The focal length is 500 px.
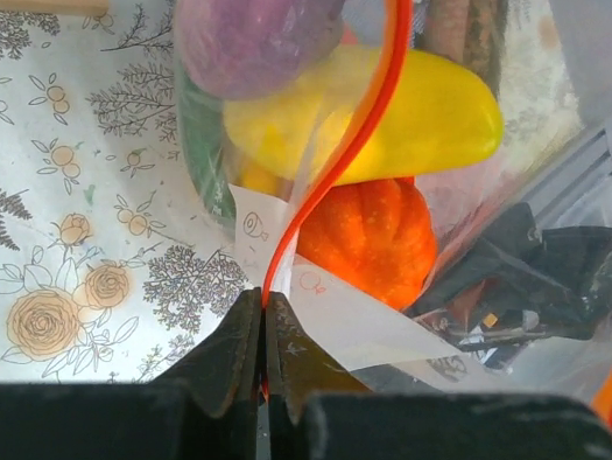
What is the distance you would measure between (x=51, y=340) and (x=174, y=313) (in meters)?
0.077

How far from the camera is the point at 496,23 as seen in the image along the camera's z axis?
479mm

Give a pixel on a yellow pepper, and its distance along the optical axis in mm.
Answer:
[437, 117], 207 mm

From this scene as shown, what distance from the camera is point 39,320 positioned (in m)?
0.277

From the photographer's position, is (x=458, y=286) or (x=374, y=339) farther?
(x=458, y=286)

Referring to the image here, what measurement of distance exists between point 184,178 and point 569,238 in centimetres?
31.2

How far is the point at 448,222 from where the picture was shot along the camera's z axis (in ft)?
1.618

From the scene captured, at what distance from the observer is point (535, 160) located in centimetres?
58.7

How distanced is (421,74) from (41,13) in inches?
8.84

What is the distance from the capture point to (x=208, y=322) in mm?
340

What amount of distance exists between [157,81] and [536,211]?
44.7cm

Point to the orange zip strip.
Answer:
(370,117)

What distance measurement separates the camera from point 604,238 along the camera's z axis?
1.331 feet

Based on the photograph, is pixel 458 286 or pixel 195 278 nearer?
pixel 195 278

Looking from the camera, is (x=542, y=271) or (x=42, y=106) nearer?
(x=42, y=106)

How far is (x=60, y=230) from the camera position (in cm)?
28.5

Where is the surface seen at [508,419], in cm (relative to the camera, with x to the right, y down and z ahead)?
(1.3, 1.2, 3.3)

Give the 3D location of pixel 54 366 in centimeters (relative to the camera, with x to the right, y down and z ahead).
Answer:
(-14.8, 8.0, 28.1)

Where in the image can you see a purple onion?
(260, 5)

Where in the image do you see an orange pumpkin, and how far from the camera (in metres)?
(370, 236), 0.242 metres

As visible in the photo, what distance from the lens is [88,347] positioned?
11.52 inches
